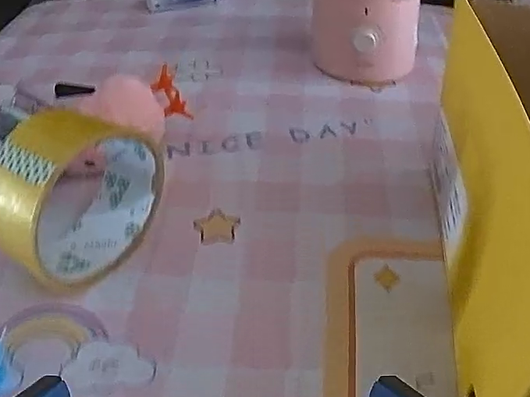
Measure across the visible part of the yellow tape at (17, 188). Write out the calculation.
True size ≈ 8.0 cm
Edge pixels: (32, 274), (103, 122)
Size in the image = √((103 - 32)² + (274 - 122)²) = 168 px
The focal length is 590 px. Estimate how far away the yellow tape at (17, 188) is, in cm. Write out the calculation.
Distance from the camera = focal length × true size / size in the image = 590 × 8.0 / 168 = 28.1 cm
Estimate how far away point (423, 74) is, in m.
0.44
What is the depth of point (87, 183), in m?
0.35
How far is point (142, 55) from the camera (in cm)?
49.8
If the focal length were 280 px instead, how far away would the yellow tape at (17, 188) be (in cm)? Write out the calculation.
Distance from the camera = focal length × true size / size in the image = 280 × 8.0 / 168 = 13.3 cm
